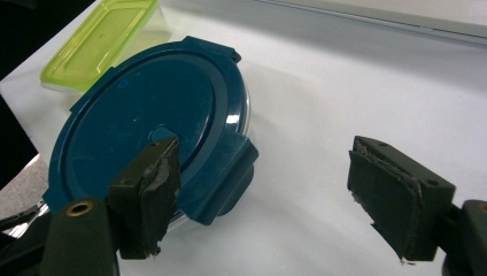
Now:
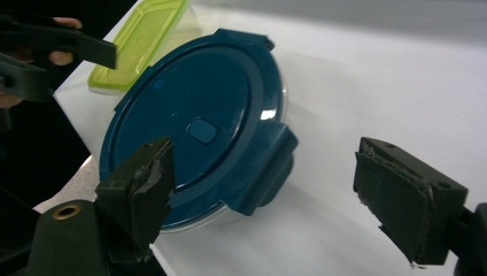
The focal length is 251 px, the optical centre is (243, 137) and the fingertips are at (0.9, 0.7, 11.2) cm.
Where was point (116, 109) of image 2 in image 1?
[73, 109]
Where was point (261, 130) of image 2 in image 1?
[223, 141]
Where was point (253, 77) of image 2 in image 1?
[218, 88]
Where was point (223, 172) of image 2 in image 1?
[184, 180]
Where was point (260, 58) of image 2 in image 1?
[226, 69]
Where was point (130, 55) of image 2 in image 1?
[92, 51]
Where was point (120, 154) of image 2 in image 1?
[73, 155]
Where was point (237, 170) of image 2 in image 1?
[198, 179]
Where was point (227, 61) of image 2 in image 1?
[194, 70]
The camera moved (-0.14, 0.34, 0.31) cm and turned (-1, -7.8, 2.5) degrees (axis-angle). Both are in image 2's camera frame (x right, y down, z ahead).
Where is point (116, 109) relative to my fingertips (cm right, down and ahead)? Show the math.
Match in image 1: (73, 109)
Lens distortion: small
Without the rotation = (73, 109) rotated by (1, 7.8, -2.5) degrees = (118, 113)
Shift in y = 113 - 109 = 4 px, too small to triangulate
Estimated depth ≈ 20.6 cm
Right of the camera = (x - centre x) · depth / focal length = (116 - 243) · 20.6 / 251 = -10.4 cm
Down from the camera = (y - centre y) · depth / focal length = (109 - 137) · 20.6 / 251 = -2.3 cm
From the fingertips = (right, down, depth) - fingertips = (-10.4, -2.3, 20.6) - (0.9, 0.7, 11.2) = (-11.3, -3.0, 9.4) cm
Between the fingers? no
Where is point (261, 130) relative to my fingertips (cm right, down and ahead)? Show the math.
Match in image 1: (223, 141)
Lens distortion: small
Without the rotation = (223, 141) rotated by (1, 7.8, -2.5) degrees = (257, 137)
Shift in y = 137 - 130 = 7 px, too small to triangulate
Estimated depth ≈ 13.3 cm
Right of the camera = (x - centre x) · depth / focal length = (261 - 243) · 13.3 / 251 = 1.0 cm
Down from the camera = (y - centre y) · depth / focal length = (130 - 137) · 13.3 / 251 = -0.4 cm
From the fingertips = (right, down, depth) - fingertips = (1.0, -0.4, 13.3) - (0.9, 0.7, 11.2) = (0.1, -1.1, 2.1) cm
Between the fingers? no
